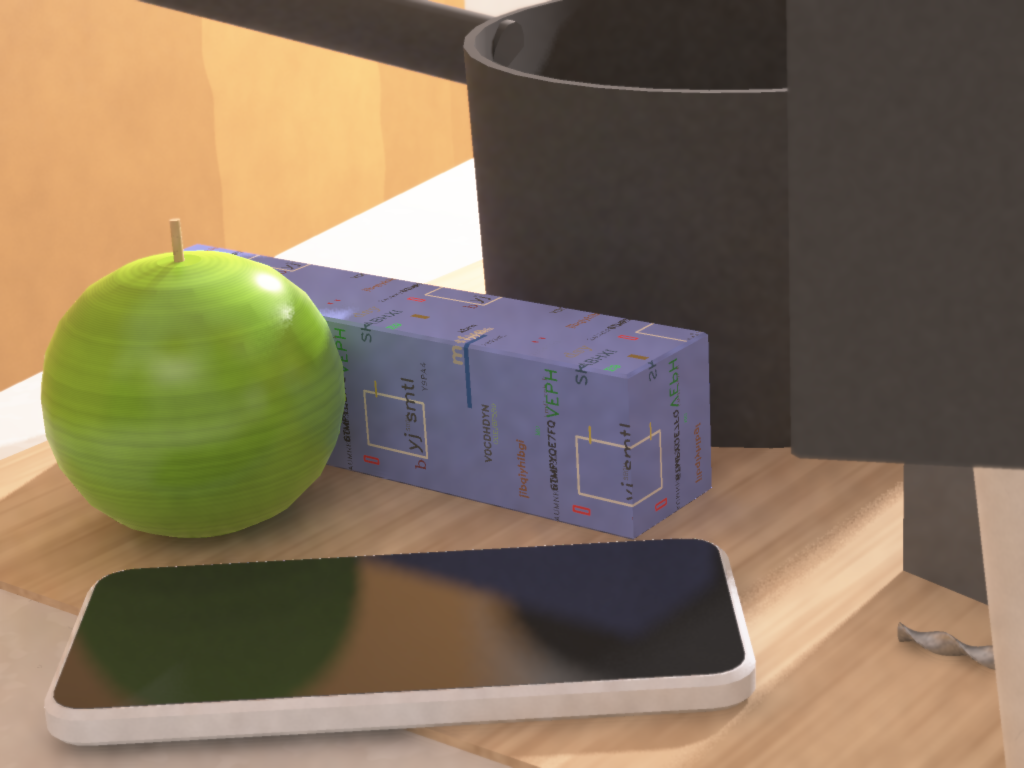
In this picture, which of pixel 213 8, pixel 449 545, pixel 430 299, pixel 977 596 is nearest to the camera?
pixel 977 596

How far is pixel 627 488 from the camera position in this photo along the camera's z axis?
19.73 inches

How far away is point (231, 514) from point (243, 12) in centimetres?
21.9

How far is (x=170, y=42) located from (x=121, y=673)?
24.08 inches

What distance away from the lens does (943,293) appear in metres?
0.275

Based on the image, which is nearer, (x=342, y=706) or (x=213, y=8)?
(x=342, y=706)

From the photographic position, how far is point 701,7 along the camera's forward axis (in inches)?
26.73

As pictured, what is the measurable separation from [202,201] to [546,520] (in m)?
0.557

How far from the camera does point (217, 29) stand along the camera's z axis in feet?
3.392

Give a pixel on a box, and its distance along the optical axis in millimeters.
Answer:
(514, 399), 514 millimeters

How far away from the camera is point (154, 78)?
0.995 metres

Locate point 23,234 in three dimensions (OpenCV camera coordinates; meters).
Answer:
(-0.213, -0.065, 0.927)

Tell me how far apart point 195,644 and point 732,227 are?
177mm

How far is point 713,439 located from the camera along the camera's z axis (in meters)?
0.558

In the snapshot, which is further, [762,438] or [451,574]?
[762,438]

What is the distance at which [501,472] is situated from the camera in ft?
1.718

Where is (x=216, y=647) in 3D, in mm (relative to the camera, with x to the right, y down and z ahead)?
(-62, 55, 447)

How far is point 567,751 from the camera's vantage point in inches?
16.32
